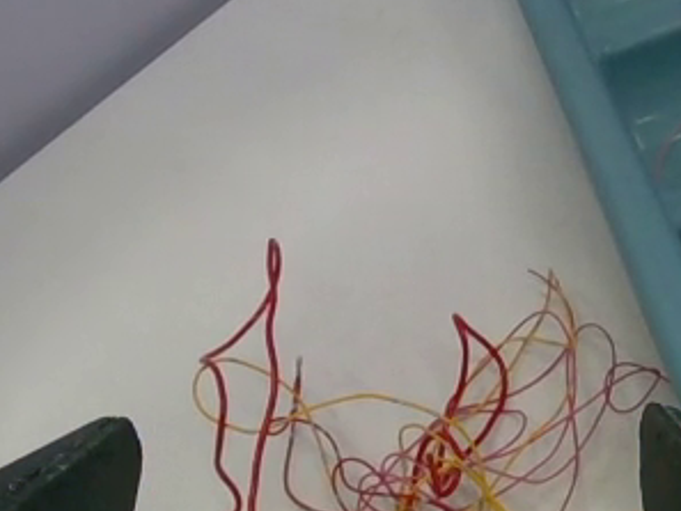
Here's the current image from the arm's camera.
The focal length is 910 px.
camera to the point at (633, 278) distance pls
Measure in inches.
The camera is 11.5 inches from the point at (633, 278).

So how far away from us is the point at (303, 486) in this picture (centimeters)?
The depth is 39.6 centimeters.

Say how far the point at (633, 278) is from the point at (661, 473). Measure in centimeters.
They're about 17.1 centimeters apart.

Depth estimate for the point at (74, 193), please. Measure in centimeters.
It's roughly 63.1 centimeters from the lens.

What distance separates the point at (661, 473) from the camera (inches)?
Its depth is about 5.1 inches.

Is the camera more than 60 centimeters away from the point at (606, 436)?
No.

